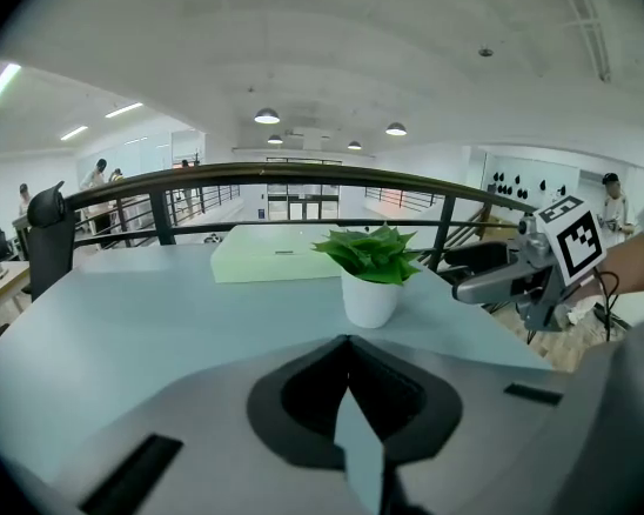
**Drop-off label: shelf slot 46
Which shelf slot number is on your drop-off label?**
Slot 46

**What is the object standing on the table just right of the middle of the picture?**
It is a green leafy plant in a white pot.

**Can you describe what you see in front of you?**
A light-coloured table holds a leafy plant and a pale green box, with a gripper on the right, a dark railing behind, and a bright, open indoor space with several people beyond.

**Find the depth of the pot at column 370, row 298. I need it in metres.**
0.23

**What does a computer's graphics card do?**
It processes and produces the images shown on the screen.

